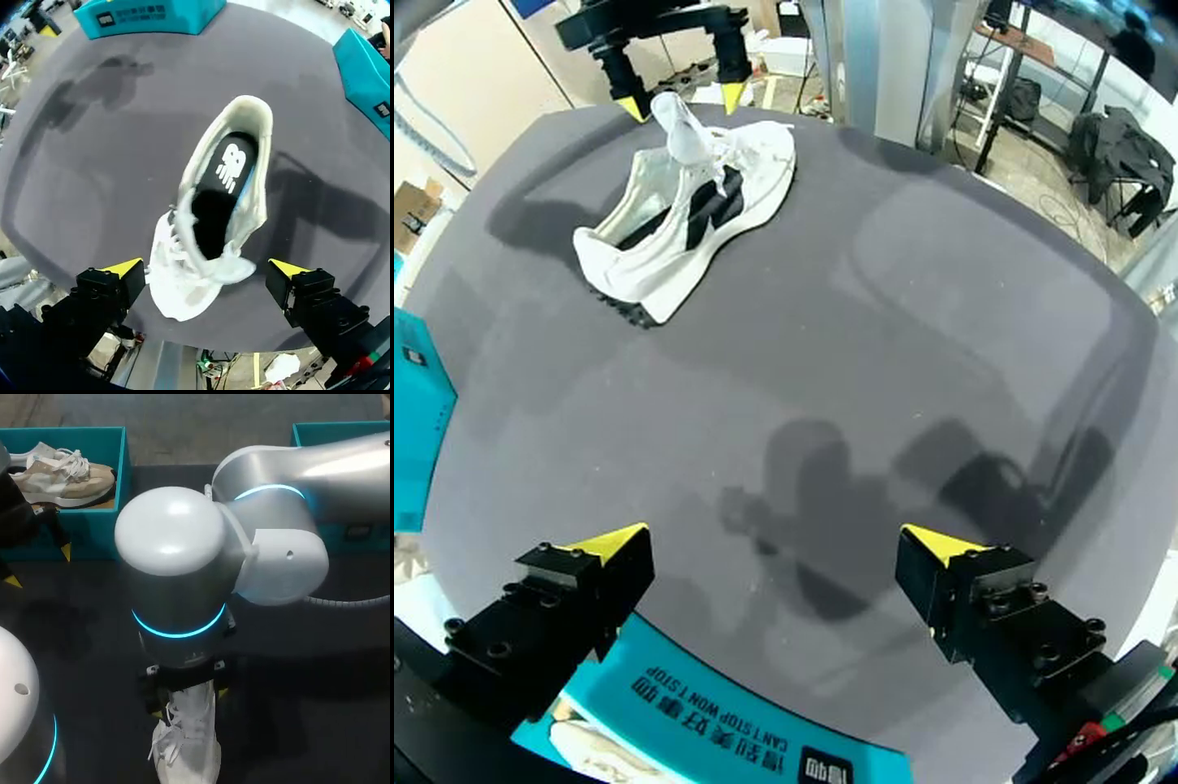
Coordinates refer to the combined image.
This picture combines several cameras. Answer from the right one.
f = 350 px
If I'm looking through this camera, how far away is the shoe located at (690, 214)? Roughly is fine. Looks like 27 centimetres.
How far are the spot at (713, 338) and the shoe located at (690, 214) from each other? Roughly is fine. 12 centimetres or so.
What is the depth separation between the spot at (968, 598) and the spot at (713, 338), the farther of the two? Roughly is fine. The spot at (713, 338) is farther by 26 centimetres.
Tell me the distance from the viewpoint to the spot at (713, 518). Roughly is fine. Depth: 28 centimetres.
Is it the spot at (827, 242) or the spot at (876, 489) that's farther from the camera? My answer is the spot at (827, 242).
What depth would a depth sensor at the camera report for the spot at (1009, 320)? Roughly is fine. It's about 29 centimetres away.
